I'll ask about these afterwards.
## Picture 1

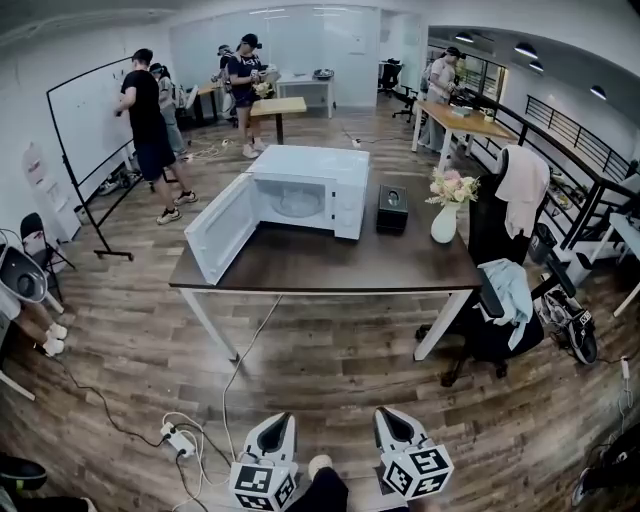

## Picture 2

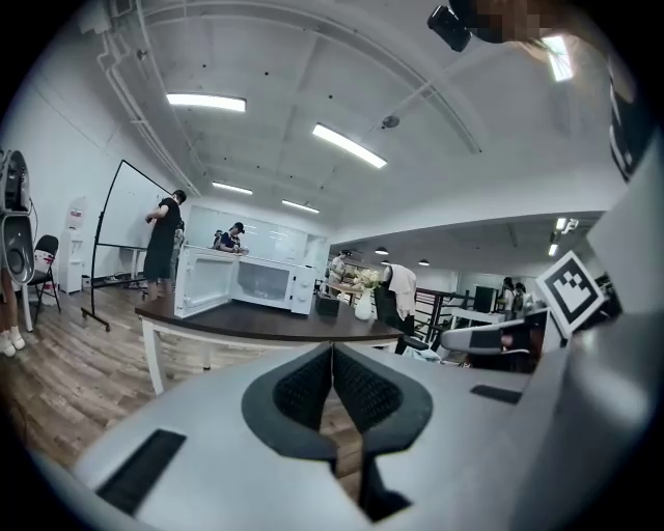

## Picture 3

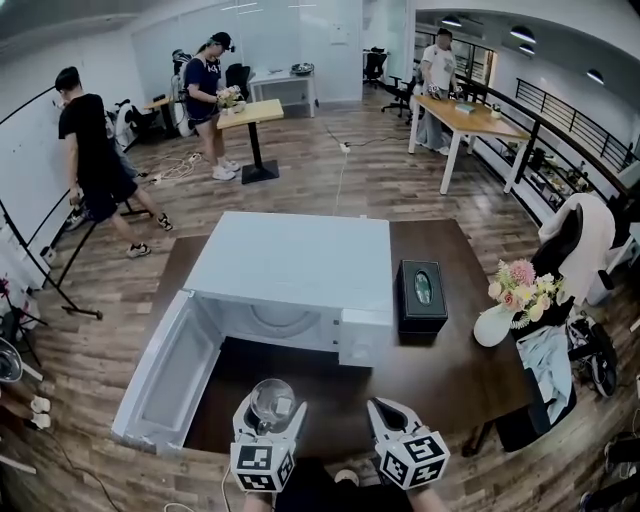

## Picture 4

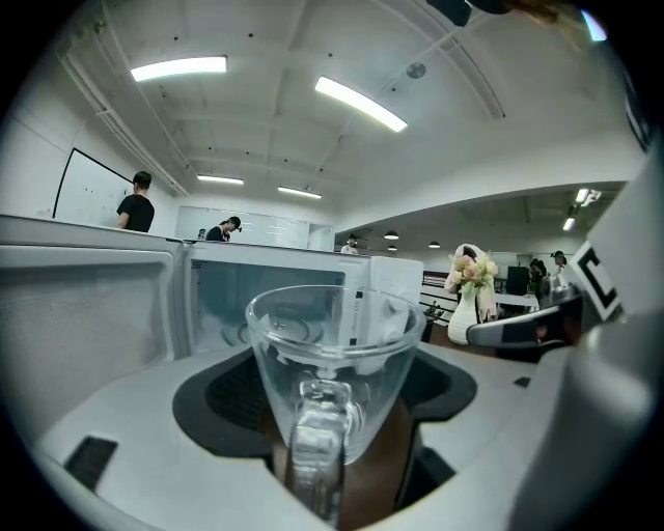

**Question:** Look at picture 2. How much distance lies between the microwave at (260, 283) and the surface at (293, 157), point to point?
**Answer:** 4.22 m

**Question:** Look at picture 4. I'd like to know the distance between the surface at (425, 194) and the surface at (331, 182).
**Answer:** 3.07 m

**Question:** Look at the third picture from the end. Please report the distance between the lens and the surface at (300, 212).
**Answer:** 5.81 m

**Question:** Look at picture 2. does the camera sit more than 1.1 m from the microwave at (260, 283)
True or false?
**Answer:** False

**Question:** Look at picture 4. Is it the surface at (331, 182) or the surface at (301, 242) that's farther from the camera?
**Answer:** The surface at (301, 242)

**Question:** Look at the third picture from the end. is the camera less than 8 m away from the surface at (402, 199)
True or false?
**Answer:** True

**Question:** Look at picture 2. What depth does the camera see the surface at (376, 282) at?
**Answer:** 0.94 m

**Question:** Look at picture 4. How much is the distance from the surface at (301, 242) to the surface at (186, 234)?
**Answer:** 3.86 m

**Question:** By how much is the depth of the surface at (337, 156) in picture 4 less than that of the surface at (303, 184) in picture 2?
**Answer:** 1.37 m

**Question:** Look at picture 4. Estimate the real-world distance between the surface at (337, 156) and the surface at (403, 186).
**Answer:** 1.90 m

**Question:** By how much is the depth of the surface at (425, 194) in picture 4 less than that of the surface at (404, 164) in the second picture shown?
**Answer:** 0.43 m

